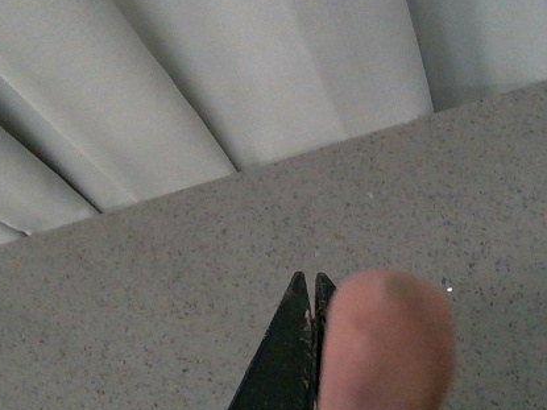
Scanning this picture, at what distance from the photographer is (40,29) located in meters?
0.303

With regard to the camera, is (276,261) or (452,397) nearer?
(452,397)

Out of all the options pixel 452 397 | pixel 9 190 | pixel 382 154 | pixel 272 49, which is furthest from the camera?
pixel 9 190

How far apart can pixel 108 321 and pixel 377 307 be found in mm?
350

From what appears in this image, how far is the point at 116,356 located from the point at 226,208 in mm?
138

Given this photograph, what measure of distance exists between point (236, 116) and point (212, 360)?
0.184 meters

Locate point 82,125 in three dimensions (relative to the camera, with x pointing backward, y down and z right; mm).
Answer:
(-373, -58, -139)

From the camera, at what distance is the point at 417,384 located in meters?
0.090

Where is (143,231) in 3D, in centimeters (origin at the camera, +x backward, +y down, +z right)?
(-44.7, 2.2, -11.2)

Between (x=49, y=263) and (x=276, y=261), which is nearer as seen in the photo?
(x=276, y=261)

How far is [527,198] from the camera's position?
0.335m

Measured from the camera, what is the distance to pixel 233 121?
421 millimetres

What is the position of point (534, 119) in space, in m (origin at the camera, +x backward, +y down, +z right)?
(-0.363, -0.059, 0.179)

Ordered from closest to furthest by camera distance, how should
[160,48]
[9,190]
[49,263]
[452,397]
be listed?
[452,397] → [160,48] → [9,190] → [49,263]

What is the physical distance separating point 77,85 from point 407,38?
0.227m

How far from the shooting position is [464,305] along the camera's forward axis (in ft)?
1.032

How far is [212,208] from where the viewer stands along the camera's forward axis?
0.430m

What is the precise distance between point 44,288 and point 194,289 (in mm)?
154

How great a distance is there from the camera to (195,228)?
0.426 meters

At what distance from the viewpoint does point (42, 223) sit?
0.483 meters

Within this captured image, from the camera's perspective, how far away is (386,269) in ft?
1.133

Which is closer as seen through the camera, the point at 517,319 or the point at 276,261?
the point at 517,319

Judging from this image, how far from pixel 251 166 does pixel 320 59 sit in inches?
5.25
